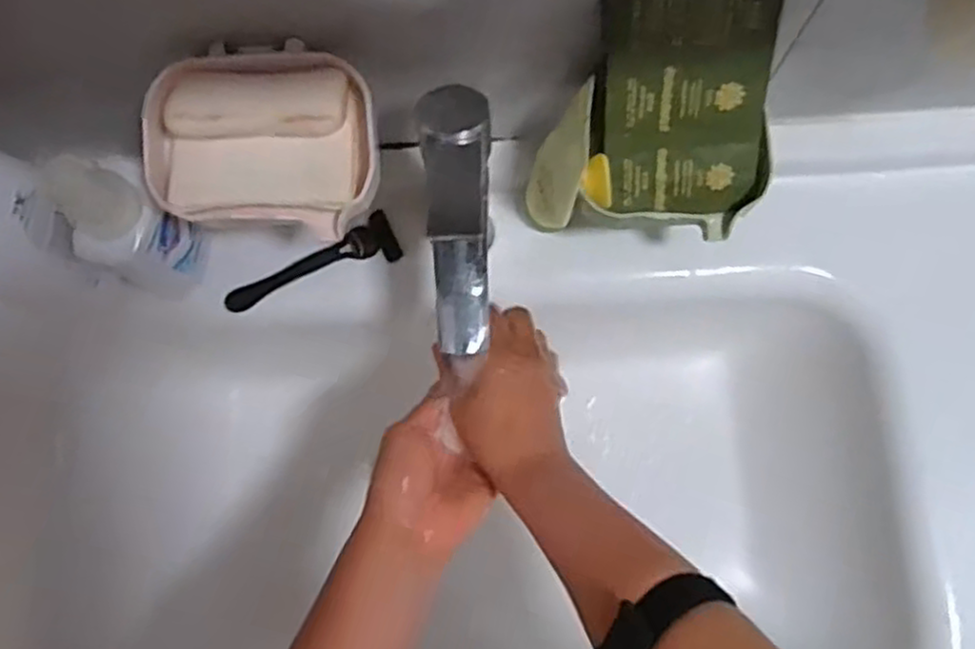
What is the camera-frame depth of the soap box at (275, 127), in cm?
43.6
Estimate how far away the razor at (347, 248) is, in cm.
56.8
